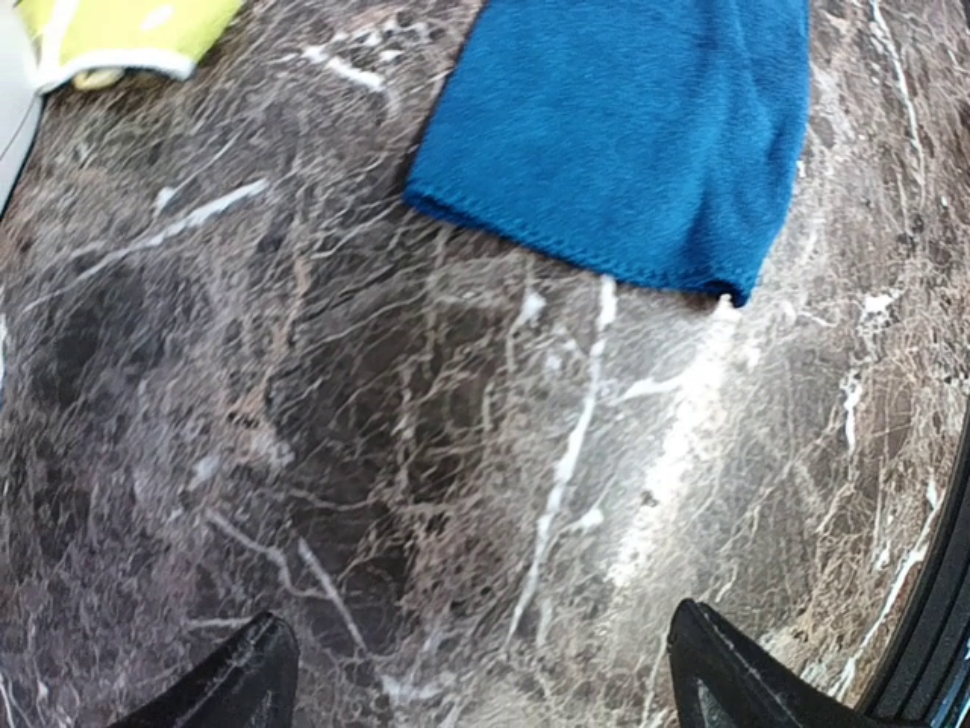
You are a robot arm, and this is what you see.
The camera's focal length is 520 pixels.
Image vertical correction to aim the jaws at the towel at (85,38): up
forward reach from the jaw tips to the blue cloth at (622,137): 4.8 inches
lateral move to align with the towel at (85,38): left 6.2 inches
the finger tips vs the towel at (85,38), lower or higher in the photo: lower
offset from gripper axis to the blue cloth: right 2.0 inches; up 3.7 inches
